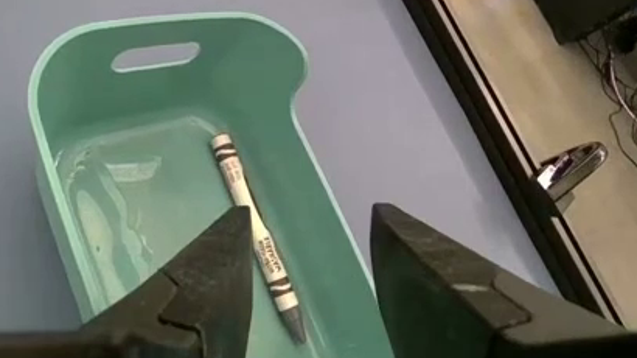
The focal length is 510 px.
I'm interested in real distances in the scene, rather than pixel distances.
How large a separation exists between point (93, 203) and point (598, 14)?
2680 mm

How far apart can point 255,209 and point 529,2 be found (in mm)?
2612

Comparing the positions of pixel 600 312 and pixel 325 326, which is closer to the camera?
pixel 325 326

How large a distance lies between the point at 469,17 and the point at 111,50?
215.4 cm

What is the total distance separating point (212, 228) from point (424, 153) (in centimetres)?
22.7

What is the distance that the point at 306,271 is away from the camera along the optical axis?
0.734 feet

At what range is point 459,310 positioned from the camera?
0.07m

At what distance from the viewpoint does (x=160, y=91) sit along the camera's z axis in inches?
7.73

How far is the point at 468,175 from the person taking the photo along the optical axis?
0.32m

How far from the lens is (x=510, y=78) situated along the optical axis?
2.10 m

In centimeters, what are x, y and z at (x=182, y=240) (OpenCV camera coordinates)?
(-5.4, 2.4, 19.9)

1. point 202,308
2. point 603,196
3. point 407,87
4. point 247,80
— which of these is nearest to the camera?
point 202,308

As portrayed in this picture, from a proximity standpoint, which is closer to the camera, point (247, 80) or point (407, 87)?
point (247, 80)

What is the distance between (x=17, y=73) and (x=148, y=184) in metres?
0.07

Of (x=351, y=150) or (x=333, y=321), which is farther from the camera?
(x=351, y=150)

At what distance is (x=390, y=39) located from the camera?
1.077 ft

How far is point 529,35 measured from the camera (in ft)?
7.68

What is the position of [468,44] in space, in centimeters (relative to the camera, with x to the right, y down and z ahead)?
(10.0, -9.1, 35.2)

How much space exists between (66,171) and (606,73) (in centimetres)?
290.9

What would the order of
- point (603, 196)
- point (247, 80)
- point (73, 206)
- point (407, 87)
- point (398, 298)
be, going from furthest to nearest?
point (603, 196) → point (407, 87) → point (247, 80) → point (73, 206) → point (398, 298)

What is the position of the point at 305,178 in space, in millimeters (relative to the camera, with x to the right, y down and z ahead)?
(-6, -1, 219)

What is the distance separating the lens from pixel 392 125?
298mm

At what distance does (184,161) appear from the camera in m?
0.21
